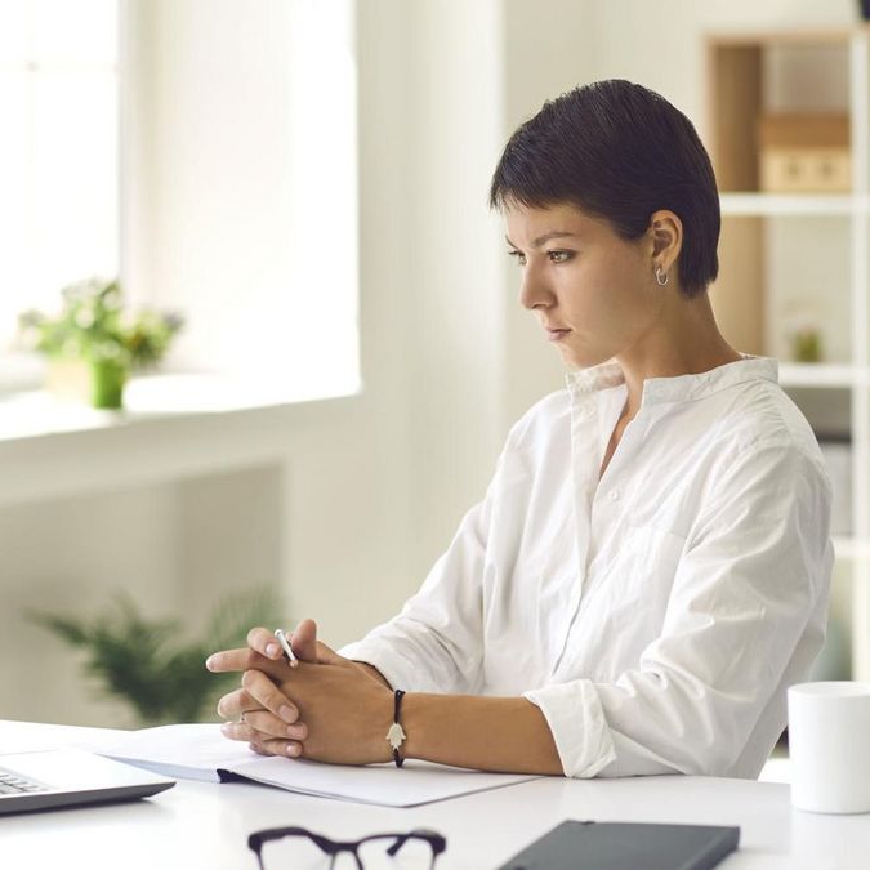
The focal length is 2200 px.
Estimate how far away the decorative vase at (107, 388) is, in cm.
453.9
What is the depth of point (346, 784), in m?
1.928
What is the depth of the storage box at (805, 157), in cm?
520.3
